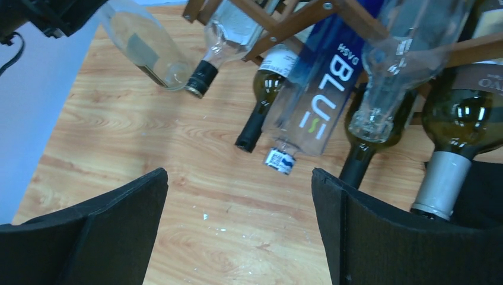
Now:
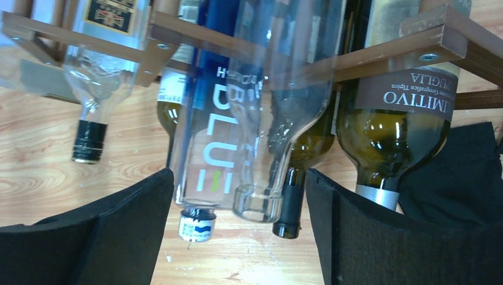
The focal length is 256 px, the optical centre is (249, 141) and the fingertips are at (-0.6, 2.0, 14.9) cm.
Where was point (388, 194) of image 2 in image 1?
[464, 161]
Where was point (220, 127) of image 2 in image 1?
[328, 86]
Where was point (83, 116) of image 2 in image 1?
[206, 57]
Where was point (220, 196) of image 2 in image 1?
[312, 140]
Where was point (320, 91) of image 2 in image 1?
[434, 66]
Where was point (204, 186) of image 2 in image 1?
[305, 125]
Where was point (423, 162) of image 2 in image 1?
[494, 145]
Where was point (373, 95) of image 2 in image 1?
[470, 80]
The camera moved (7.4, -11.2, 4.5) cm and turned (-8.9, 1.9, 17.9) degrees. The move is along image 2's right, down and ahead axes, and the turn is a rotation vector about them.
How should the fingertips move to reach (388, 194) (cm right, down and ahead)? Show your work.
Same point in image 1: (464, 161)
Lens distortion: small
Corrected for the turn = (464, 161) rotated by (8.9, -1.9, -17.9) degrees = (444, 56)
Parallax in y = 56 − 194 = -138 px
Pixels from centre = 56 − 141 = -85 px
Depth = (focal length × move down − pixels from centre × move ahead) ÷ parallax = (256 × (-11.2) − (-85) × 4.5) ÷ (-138) = (-2867.2 − (-382.5)) ÷ (-138) = -2484.7 ÷ (-138) = 18.0 cm
Right of the camera = (x − centre x) × depth ÷ focal length = (388 − 249) × 18.0 ÷ 256 = 9.8 cm
Down from the camera = (y − centre y) × depth ÷ focal length = (194 − 141) × 18.0 ÷ 256 = 3.7 cm
Offset = (right, down, depth) − fingertips = (9.8, 3.7, 18.0) − (-0.6, 2.0, 14.9) = (10.4, 1.7, 3.1) cm
If I closed now, would that point be between the fingertips? no
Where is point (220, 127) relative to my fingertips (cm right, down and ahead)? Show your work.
Same point in image 1: (328, 86)
Lens distortion: small
Corrected for the turn = (328, 86) rotated by (8.9, -1.9, -17.9) degrees = (295, 22)
Parallax in y = 22 − 127 = -105 px
Pixels from centre = 22 − 141 = -119 px
Depth = (focal length × move down − pixels from centre × move ahead) ÷ parallax = (256 × (-11.2) − (-119) × 4.5) ÷ (-105) = (-2867.2 − (-535.5)) ÷ (-105) = -2331.7 ÷ (-105) = 22.2 cm
Right of the camera = (x − centre x) × depth ÷ focal length = (220 − 249) × 22.2 ÷ 256 = -2.5 cm
Down from the camera = (y − centre y) × depth ÷ focal length = (127 − 141) × 22.2 ÷ 256 = -1.2 cm
Offset = (right, down, depth) − fingertips = (-2.5, -1.2, 22.2) − (-0.6, 2.0, 14.9) = (-1.9, -3.2, 7.3) cm
If I closed now, would that point be between the fingertips? no
